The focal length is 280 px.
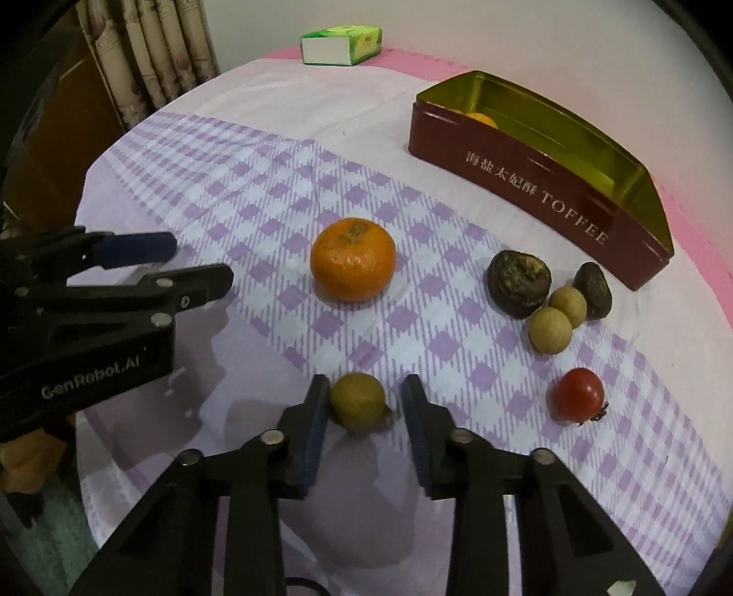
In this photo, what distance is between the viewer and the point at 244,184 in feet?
0.620

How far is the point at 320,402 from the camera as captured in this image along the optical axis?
100 millimetres

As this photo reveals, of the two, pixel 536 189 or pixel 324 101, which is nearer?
pixel 536 189

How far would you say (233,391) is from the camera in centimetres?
12.6

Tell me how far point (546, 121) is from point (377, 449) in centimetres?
36.9

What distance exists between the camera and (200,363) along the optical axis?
0.432ft

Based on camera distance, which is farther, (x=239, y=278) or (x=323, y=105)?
(x=323, y=105)

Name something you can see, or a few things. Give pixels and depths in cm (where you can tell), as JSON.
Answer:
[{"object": "small brown-green fruit", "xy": [358, 401], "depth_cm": 10.5}, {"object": "cherry tomato", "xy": [578, 395], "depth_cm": 10.3}, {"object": "green carton", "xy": [341, 45]}, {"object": "red toffee tin", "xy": [541, 183], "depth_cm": 15.2}, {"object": "mandarin", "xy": [352, 260], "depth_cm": 12.3}]

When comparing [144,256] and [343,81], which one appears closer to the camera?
[144,256]

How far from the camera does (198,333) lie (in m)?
0.139

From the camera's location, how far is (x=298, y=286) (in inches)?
5.93

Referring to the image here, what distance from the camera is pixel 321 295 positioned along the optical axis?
0.487ft

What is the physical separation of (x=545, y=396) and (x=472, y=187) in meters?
0.153

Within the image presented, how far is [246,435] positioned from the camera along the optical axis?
0.385ft

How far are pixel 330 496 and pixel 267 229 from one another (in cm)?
15.7

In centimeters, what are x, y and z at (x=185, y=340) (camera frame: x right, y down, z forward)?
(-10.2, 1.7, 13.7)

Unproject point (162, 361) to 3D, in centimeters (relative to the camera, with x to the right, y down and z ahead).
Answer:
(-6.2, 1.5, 6.9)

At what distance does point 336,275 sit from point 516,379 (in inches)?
4.12
